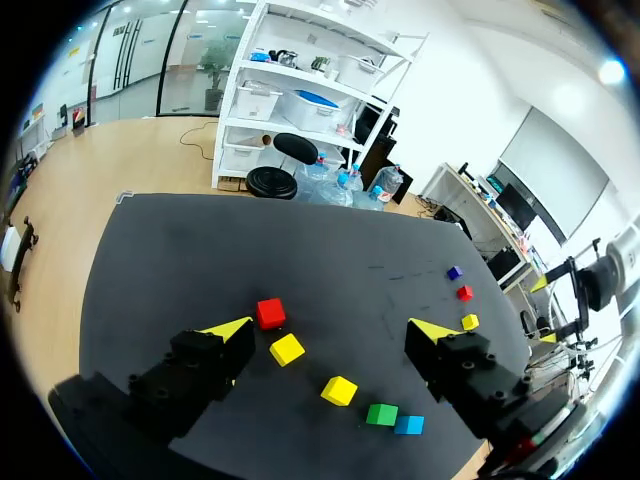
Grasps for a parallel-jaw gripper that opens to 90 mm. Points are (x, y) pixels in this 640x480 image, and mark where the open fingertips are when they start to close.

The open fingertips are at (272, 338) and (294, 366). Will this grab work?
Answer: Yes

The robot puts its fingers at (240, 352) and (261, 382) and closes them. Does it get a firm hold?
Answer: No

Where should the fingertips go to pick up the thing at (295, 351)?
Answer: [[268, 363], [299, 341]]

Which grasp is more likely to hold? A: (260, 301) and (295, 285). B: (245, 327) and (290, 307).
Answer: B

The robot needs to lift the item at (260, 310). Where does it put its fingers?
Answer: [[250, 320], [286, 313]]

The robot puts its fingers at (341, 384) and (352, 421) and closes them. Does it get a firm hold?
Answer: No

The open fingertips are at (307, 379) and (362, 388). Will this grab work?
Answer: Yes

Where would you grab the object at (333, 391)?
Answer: [[318, 382], [350, 400]]

